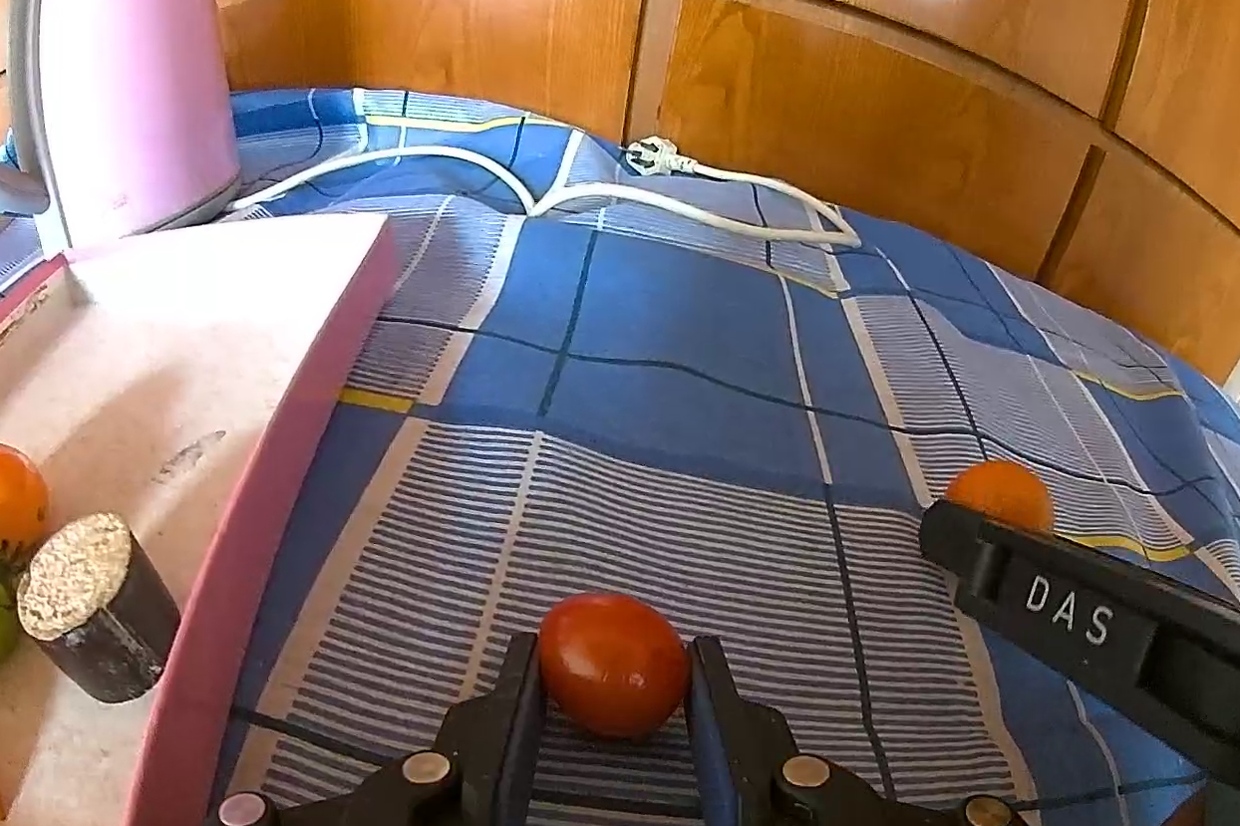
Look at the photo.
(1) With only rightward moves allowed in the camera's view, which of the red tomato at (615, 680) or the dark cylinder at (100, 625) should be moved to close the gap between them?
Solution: the dark cylinder
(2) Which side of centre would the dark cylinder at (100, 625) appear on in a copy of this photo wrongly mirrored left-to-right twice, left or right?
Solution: left
